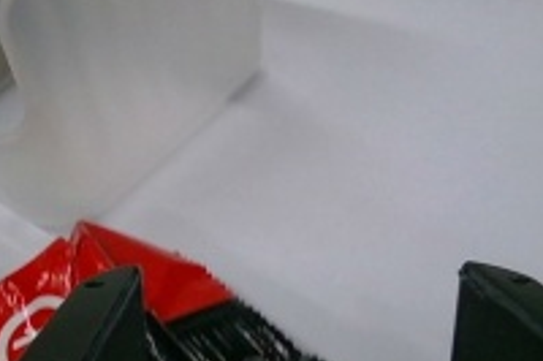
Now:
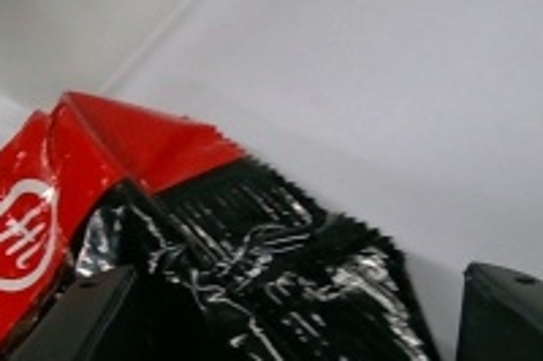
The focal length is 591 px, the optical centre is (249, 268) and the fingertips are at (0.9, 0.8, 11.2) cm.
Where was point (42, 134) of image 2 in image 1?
[65, 259]
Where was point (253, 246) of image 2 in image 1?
out of view
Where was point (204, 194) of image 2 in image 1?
[204, 326]
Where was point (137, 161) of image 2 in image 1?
[148, 293]
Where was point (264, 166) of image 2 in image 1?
[250, 308]
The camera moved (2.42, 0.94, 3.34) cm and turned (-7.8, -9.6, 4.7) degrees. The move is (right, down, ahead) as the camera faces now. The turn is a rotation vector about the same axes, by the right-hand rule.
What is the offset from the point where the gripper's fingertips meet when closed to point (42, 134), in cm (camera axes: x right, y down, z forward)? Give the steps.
Same point in image 1: (65, 259)
Lens distortion: small
With the camera's turn undone = (65, 259) rotated by (7.8, 9.6, -4.7) degrees = (165, 190)
Parallax in x = 165 - 42 = 123 px
Pixels from centre = 165 - 249 = -84 px
Depth = (focal length · move right - pixels from centre · move ahead) / parallax = (591 · 2.42 - (-84) · 3.34) / 123 = (1430.22 - (-280.56)) / 123 = 1710.78 / 123 = 13.9 cm
Right of the camera = (x - centre x) · depth / focal length = (42 - 249) · 13.9 / 591 = -4.9 cm
Down from the camera = (y - centre y) · depth / focal length = (134 - 268) · 13.9 / 591 = -3.2 cm
Offset = (right, down, depth) - fingertips = (-4.9, -3.2, 13.9) - (0.9, 0.8, 11.2) = (-5.8, -4.0, 2.7) cm
Is that point where the fingertips would close? no
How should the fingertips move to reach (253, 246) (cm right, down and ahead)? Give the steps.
Same point in image 1: out of view, so can't triangulate
Estimated depth ≈ 10.9 cm
Right of the camera = (x - centre x) · depth / focal length = (253 - 249) · 10.9 / 591 = 0.1 cm
Down from the camera = (y - centre y) · depth / focal length = (246 - 268) · 10.9 / 591 = -0.4 cm
Offset = (right, down, depth) - fingertips = (0.1, -0.4, 10.9) - (0.9, 0.8, 11.2) = (-0.8, -1.2, -0.3) cm
Is that point where the fingertips would close? maybe
